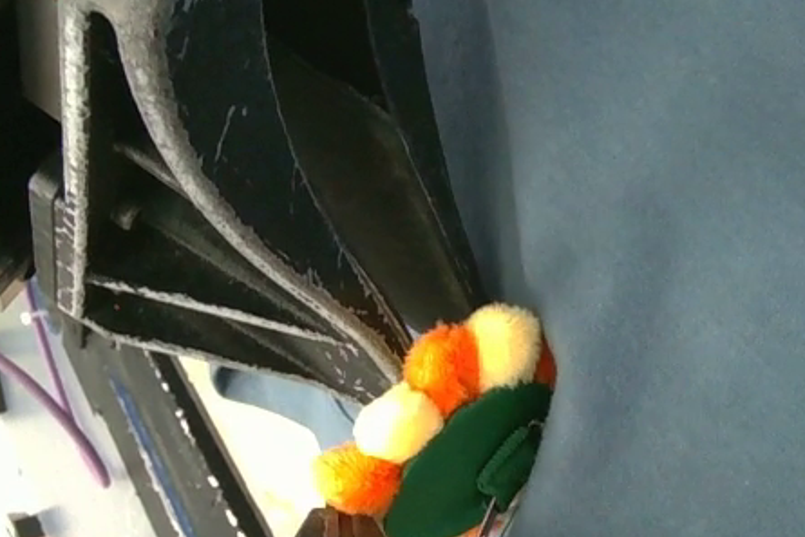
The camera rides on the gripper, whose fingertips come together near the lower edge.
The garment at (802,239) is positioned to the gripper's right.
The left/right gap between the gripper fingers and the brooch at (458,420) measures 21 millimeters to the right.
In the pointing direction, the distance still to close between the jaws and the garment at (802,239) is 10 millimeters.
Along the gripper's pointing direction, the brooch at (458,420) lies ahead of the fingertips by 8 millimeters.
